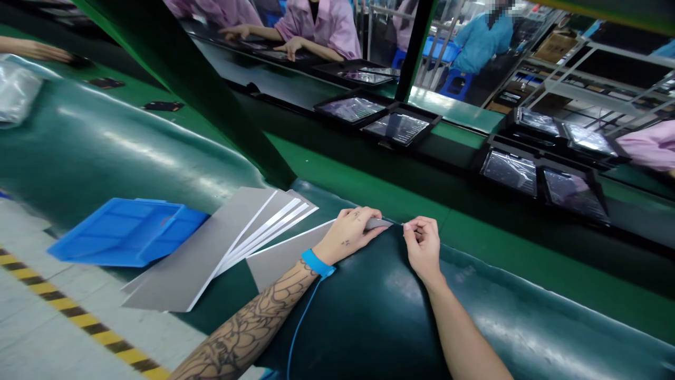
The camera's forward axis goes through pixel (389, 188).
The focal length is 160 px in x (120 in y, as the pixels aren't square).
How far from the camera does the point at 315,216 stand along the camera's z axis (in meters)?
0.391

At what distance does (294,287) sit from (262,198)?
263 mm

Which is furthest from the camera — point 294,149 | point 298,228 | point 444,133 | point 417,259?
point 444,133

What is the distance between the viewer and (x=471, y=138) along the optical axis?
2.276ft

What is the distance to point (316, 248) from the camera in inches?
11.61

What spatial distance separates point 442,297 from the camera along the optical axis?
0.287 metres

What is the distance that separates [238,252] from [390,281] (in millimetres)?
310

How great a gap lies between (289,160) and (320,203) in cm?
20.8

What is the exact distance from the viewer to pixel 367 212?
31.3cm

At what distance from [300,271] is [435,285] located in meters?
0.233

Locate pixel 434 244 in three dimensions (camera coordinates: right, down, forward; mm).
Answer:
(85, 140, 312)

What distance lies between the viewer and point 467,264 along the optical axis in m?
0.369

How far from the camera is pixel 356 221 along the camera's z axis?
30.0 centimetres

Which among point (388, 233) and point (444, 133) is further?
point (444, 133)

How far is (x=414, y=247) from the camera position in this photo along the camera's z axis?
311 mm

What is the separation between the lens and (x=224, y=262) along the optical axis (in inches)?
12.08

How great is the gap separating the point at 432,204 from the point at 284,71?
1047 mm

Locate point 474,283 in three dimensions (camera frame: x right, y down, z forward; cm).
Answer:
(18.3, 27.4, 35.7)

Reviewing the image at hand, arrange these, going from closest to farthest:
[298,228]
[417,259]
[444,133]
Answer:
[417,259]
[298,228]
[444,133]

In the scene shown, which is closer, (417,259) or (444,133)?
(417,259)

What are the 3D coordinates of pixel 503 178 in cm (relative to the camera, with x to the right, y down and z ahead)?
(34.8, -4.3, 50.3)

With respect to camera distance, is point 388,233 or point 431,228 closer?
point 431,228

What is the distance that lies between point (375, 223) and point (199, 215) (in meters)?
0.384
